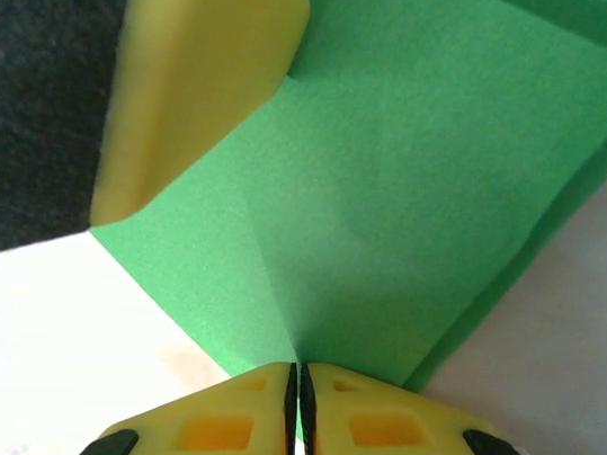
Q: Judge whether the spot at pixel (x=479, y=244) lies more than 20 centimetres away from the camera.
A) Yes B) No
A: B) No
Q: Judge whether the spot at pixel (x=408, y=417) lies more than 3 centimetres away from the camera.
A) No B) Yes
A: B) Yes
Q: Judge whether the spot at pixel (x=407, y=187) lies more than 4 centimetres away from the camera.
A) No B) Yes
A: B) Yes
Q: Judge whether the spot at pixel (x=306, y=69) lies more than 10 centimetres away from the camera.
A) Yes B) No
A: B) No
